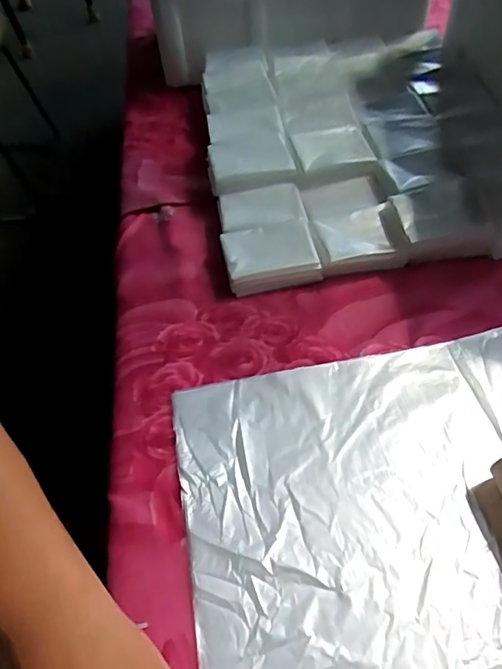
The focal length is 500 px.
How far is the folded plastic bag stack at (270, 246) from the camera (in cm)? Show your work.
Opposite edges: (258, 188), (278, 289)
True size ~ 10.4 cm
Size in the image = sqrt((278 - 258)**2 + (289 - 188)**2) = 103 px
Distance = focal length * true size / size in the image = 500 * 10.4 / 103 = 50.5 cm
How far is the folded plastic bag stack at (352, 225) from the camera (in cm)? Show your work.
Opposite edges: (339, 181), (364, 272)
True size ~ 9.7 cm
Size in the image = sqrt((364 - 339)**2 + (272 - 181)**2) = 94 px
Distance = focal length * true size / size in the image = 500 * 9.7 / 94 = 51.6 cm
